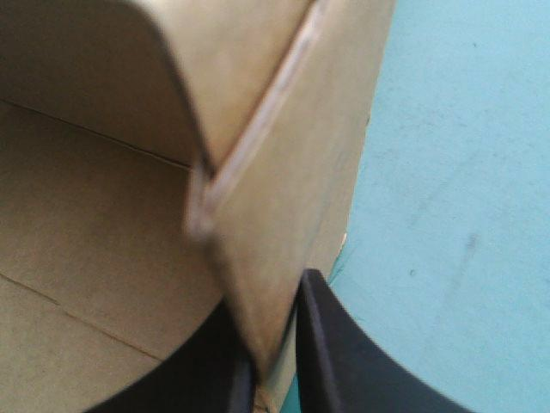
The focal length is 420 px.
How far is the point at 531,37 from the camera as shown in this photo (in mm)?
293

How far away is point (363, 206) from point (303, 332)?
0.508 feet

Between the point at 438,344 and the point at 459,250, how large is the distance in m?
0.051

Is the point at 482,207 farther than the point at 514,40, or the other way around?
the point at 514,40

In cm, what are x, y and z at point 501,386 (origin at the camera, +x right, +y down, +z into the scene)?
(10.5, 9.2, 19.8)

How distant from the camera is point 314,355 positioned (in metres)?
0.081

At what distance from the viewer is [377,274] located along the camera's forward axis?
22.5cm

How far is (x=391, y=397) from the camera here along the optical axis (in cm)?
6.3

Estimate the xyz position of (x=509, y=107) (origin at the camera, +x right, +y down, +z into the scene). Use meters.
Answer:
(0.147, -0.050, 0.269)

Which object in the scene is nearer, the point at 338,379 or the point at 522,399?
the point at 338,379

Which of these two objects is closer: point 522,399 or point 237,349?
point 237,349

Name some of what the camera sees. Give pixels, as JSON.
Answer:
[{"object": "box floor", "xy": [87, 259]}]

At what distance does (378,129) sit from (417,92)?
3.9 centimetres

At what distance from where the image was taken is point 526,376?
0.199 metres

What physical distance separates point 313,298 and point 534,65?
10.52 inches

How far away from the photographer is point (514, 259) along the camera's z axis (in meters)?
0.225

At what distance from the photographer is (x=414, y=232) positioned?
0.234m

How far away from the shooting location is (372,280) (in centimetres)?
22.4
